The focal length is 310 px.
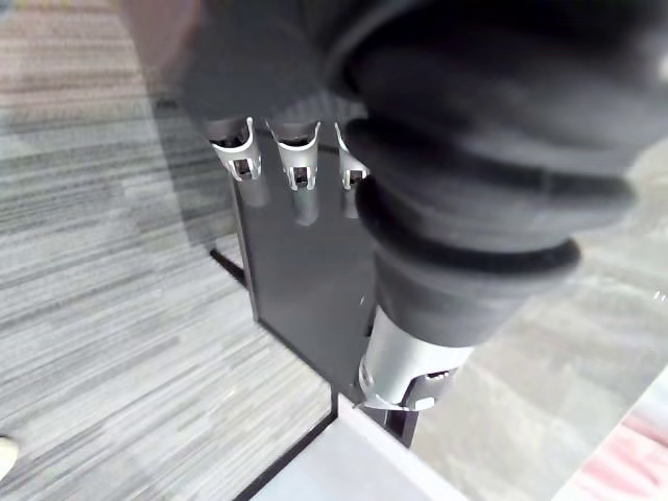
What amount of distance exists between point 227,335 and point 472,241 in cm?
88.8

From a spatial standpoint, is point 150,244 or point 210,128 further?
point 150,244

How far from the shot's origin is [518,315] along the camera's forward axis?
0.708 ft

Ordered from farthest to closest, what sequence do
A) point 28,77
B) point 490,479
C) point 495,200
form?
point 28,77, point 490,479, point 495,200

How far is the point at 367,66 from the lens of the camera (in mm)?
75

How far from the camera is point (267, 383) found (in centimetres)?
104.0

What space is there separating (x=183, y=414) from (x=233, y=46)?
100.1cm

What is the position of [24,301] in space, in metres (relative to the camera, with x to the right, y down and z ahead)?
(-0.549, 0.065, 0.541)

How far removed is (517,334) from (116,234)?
26.43 inches

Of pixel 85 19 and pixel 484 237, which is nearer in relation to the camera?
pixel 484 237

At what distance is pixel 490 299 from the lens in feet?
0.327

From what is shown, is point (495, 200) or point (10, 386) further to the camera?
point (10, 386)

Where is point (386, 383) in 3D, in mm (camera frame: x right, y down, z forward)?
(23, 63, 165)

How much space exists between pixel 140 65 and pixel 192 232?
0.316 metres

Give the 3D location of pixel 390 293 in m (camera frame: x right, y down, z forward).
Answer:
(0.018, 0.012, 0.120)

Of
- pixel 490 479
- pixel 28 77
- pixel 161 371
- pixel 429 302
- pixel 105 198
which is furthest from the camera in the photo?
pixel 161 371

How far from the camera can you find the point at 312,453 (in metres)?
1.351

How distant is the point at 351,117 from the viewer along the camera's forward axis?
0.322 feet

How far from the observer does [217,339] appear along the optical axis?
85.8 centimetres

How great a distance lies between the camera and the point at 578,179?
7.5 cm

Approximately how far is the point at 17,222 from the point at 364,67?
0.658 m

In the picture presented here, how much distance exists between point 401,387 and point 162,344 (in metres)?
0.769

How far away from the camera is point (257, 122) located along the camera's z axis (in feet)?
1.149
